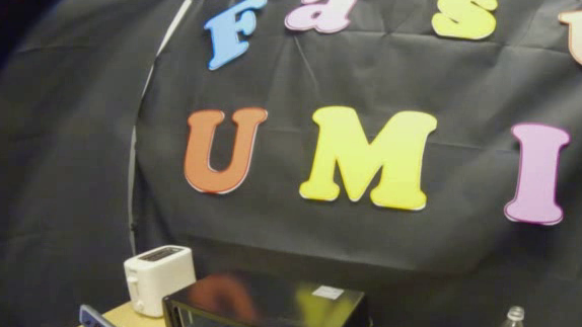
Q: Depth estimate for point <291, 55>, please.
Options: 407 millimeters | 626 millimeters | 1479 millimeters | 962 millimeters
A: 962 millimeters
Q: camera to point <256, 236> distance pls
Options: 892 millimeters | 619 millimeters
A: 892 millimeters
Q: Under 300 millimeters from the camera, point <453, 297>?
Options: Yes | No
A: No
